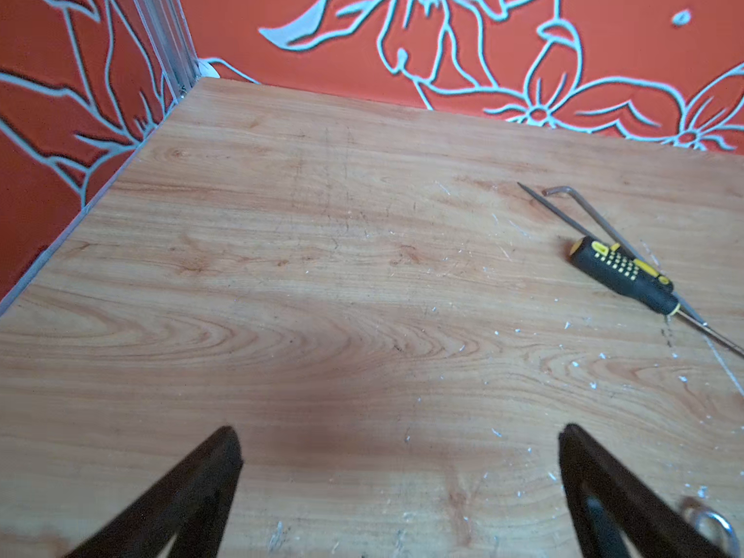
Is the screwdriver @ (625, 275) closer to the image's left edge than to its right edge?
no
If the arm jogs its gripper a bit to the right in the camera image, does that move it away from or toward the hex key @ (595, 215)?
toward
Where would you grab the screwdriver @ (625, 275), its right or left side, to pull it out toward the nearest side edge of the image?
right
